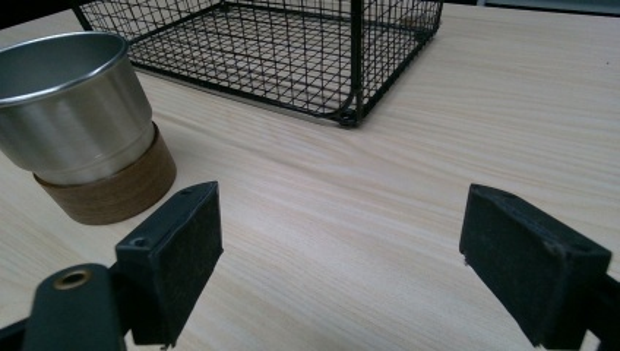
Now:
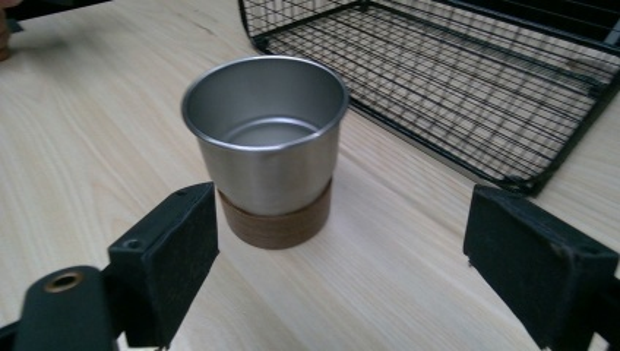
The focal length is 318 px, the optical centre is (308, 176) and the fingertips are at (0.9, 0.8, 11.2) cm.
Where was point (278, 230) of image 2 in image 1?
[105, 198]
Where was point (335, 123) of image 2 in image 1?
[112, 61]
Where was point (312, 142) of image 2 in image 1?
[90, 80]
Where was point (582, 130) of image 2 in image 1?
[404, 64]
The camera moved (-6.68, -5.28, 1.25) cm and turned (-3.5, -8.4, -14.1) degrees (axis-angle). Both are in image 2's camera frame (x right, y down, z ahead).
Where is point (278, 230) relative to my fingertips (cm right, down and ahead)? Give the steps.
Same point in image 1: (105, 198)
Lens distortion: small
Without the rotation = (105, 198) rotated by (3.5, 8.4, 14.1) degrees = (168, 137)
Parallax in x = 168 - 278 = -110 px
Pixels from centre = 168 - 308 = -140 px
Depth = (focal length * move right - pixels from centre * move ahead) / parallax = (318 * (-6.68) - (-140) * 1.25) / (-110) = (-2124.24 - (-175)) / (-110) = -1949.24 / (-110) = 17.7 cm
Right of the camera = (x - centre x) * depth / focal length = (278 - 308) * 17.7 / 318 = -1.7 cm
Down from the camera = (y - centre y) * depth / focal length = (230 - 176) * 17.7 / 318 = 3.0 cm
Offset = (right, down, depth) - fingertips = (-1.7, 3.0, 17.7) - (0.9, 0.8, 11.2) = (-2.6, 2.2, 6.5) cm
Would the fingertips close on that exact spot? no
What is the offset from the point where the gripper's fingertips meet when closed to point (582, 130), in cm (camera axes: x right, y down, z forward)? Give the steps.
Same point in image 1: (404, 64)
Lens distortion: small
Without the rotation = (404, 64) rotated by (3.5, 8.4, 14.1) degrees = (490, 69)
Parallax in x = 490 - 582 = -92 px
Pixels from centre = 490 - 308 = 182 px
Depth = (focal length * move right - pixels from centre * move ahead) / parallax = (318 * (-6.68) - 182 * 1.25) / (-92) = (-2124.24 - 227.5) / (-92) = -2351.74 / (-92) = 25.6 cm
Right of the camera ~ 22.3 cm
Down from the camera ~ -3.7 cm
Offset = (right, down, depth) - fingertips = (22.3, -3.7, 25.6) - (0.9, 0.8, 11.2) = (21.4, -4.5, 14.4) cm
Would the fingertips close on that exact spot? no
